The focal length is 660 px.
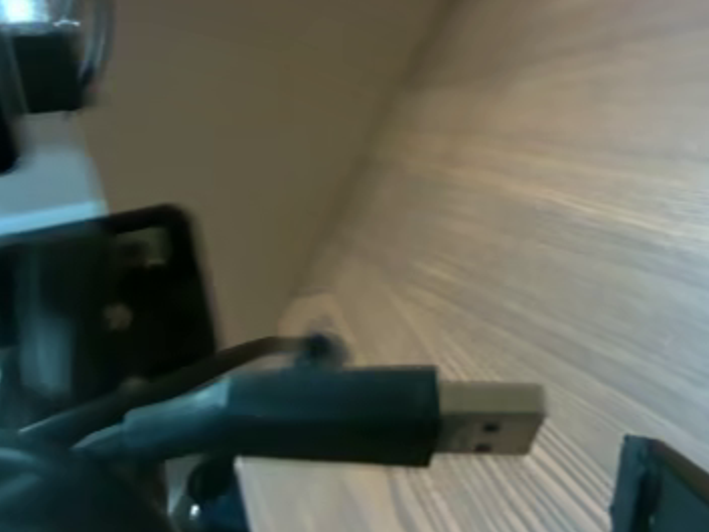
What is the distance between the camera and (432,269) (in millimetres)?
575

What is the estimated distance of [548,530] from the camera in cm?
34.1

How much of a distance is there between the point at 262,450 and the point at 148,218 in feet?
0.435

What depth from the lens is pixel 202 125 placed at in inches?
32.13

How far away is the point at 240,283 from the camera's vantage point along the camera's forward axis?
2.888 feet

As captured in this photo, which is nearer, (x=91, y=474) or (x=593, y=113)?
(x=91, y=474)

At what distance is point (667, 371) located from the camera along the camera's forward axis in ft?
1.026

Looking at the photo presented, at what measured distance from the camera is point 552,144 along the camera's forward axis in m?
0.483

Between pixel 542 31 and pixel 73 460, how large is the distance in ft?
1.900

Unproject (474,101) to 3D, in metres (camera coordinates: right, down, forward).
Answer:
(0.121, -0.165, 0.641)

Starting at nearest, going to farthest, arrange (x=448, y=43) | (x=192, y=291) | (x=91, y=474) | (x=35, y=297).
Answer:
(x=91, y=474)
(x=35, y=297)
(x=192, y=291)
(x=448, y=43)

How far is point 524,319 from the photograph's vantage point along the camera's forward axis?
42.9 centimetres

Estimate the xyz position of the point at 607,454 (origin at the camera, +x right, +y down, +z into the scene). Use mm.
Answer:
(128, 95, 326)

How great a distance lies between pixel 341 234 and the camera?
833mm

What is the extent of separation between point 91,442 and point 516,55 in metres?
0.588

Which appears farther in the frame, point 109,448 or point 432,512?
point 432,512

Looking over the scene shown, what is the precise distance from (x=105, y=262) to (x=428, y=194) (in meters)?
0.502

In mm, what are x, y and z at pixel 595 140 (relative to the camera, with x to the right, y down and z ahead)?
(167, -87, 438)

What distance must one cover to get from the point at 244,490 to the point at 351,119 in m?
0.470

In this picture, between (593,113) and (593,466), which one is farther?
(593,113)

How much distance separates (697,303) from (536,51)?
12.99 inches

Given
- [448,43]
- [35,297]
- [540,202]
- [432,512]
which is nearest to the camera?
[35,297]

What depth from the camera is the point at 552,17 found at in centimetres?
56.5
